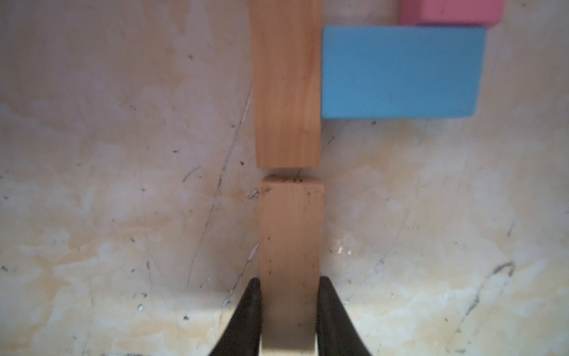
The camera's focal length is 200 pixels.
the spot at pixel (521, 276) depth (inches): 4.1
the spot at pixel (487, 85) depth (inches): 3.4
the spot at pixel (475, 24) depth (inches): 2.7
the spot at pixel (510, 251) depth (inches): 4.0
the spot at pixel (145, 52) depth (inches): 3.1
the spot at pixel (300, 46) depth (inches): 2.7
